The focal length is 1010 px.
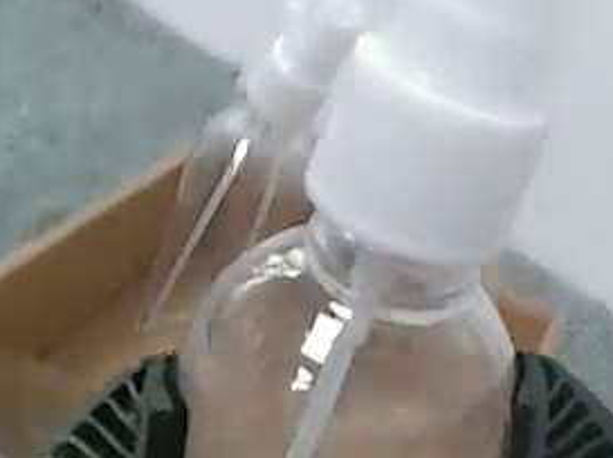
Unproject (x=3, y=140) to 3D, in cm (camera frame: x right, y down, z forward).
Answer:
(-12.9, -3.8, 44.0)

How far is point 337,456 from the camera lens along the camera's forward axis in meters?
0.119

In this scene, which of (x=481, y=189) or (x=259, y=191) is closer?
(x=481, y=189)

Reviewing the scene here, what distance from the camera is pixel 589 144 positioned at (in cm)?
45.7

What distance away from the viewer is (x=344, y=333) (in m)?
0.115

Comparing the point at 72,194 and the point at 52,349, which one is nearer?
the point at 52,349

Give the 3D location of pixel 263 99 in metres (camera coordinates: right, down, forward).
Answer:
(-0.013, -0.039, 0.305)

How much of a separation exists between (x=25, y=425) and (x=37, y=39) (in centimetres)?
28.0

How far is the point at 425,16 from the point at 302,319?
39 millimetres

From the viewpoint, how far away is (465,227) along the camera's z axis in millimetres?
106

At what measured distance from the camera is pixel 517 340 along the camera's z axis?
1.215 ft

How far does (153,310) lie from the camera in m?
0.375

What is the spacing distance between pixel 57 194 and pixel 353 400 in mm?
325

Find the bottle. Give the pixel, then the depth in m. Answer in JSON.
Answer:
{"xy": [351, 411], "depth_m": 0.117}

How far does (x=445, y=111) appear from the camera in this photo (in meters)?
0.099

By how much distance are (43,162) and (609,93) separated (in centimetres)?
25.0

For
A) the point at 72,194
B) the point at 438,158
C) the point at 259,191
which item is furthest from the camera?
the point at 72,194

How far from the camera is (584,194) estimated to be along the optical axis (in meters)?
0.463
